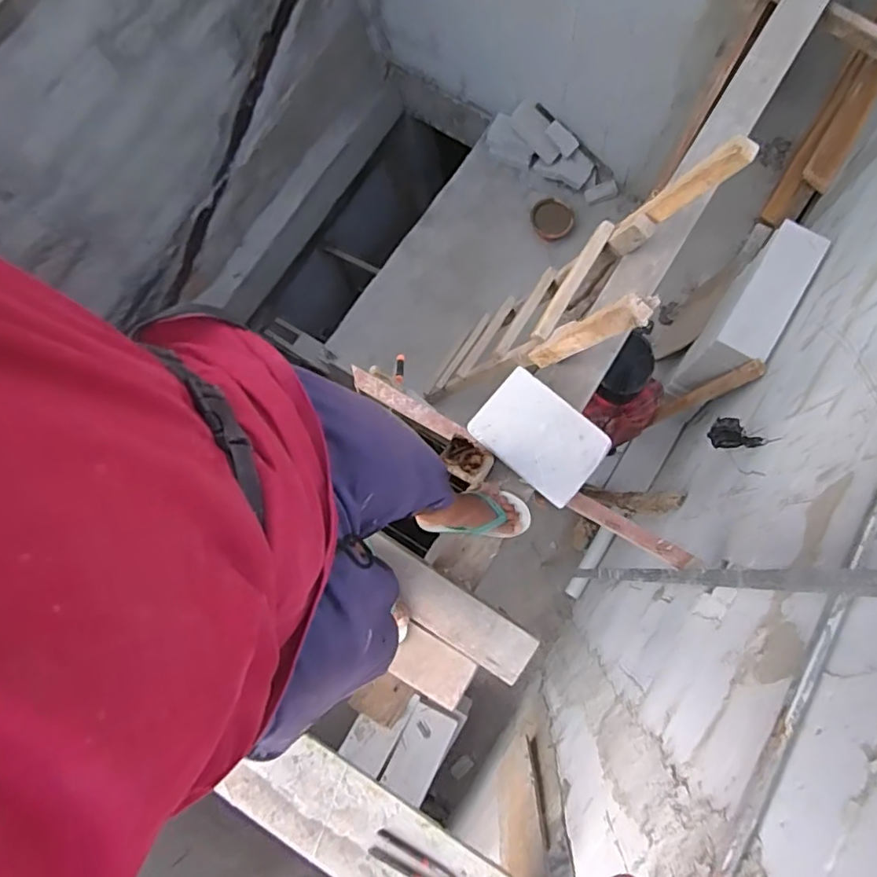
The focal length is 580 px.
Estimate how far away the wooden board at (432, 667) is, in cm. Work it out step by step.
Edges: (399, 647), (466, 690)
True size ≈ 17.7 cm
Apparent size = √((466 - 399)² + (690 - 647)²) = 80 px
Depth = focal length × true size / apparent size = 580 × 17.7 / 80 = 128.3 cm
